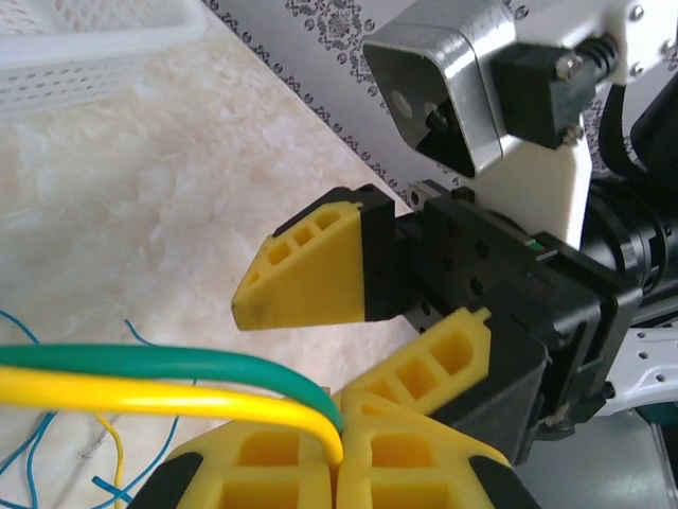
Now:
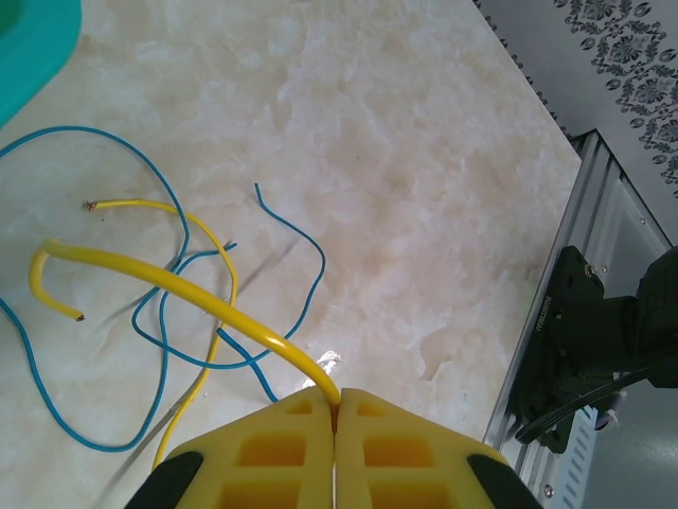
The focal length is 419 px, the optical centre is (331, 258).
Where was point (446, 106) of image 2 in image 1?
hidden
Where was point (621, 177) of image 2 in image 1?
hidden
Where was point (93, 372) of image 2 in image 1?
out of view
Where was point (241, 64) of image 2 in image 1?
[113, 215]
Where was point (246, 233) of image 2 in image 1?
hidden
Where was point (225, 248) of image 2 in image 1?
hidden
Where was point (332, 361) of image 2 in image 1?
hidden
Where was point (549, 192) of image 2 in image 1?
hidden
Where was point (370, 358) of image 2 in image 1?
hidden
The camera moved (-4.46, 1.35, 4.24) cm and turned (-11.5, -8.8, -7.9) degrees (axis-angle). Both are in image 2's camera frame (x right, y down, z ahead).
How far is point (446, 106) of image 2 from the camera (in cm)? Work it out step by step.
Match in image 1: hidden, so can't triangulate
Estimated depth: about 37.7 cm
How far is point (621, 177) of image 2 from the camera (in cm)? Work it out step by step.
Match in image 1: hidden, so can't triangulate
Estimated depth: about 55.7 cm
